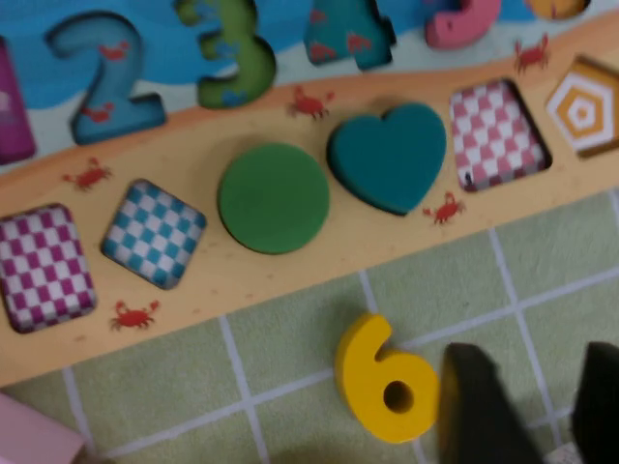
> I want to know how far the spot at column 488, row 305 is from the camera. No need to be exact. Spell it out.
eight inches
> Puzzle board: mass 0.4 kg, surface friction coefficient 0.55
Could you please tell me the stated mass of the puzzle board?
0.4 kg
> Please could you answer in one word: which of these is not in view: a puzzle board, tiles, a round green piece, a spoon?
Spoon
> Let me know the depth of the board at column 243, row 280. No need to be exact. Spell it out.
seven inches
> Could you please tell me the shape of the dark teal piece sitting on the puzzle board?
A heart
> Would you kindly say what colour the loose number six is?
The number six is yellow.
